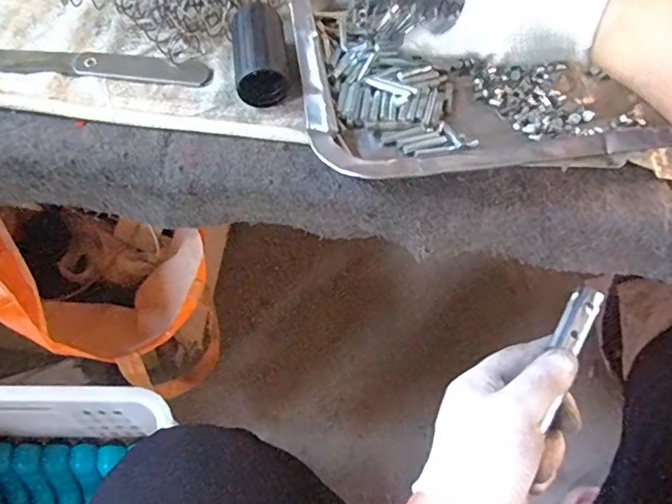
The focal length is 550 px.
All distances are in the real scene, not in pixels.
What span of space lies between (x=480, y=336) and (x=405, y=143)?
0.626 metres

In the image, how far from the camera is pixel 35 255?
69.8 cm

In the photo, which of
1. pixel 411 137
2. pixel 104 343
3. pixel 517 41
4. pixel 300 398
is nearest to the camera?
pixel 517 41

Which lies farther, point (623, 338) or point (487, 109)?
point (623, 338)

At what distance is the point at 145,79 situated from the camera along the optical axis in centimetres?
35.6

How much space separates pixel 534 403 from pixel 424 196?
131 millimetres

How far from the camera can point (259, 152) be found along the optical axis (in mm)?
335

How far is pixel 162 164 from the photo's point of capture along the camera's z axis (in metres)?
0.330

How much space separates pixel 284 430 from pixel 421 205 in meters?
0.600

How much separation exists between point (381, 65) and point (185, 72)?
0.130 metres

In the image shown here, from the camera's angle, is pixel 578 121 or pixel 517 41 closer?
pixel 517 41

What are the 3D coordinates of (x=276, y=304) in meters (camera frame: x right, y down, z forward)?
(-0.102, 0.090, 0.934)

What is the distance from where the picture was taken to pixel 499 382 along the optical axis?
1.124ft

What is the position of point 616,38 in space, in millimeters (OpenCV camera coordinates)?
(137, -105, 279)

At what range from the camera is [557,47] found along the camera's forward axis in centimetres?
29.6

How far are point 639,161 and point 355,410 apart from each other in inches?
24.76

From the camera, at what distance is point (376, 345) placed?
924 millimetres

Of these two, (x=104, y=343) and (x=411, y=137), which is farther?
(x=104, y=343)

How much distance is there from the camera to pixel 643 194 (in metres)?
0.343

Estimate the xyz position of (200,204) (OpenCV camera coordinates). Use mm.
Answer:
(-87, -31, 349)

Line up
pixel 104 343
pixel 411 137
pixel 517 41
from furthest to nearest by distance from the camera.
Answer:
1. pixel 104 343
2. pixel 411 137
3. pixel 517 41

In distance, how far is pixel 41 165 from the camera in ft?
1.089

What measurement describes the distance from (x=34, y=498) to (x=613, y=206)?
750 mm
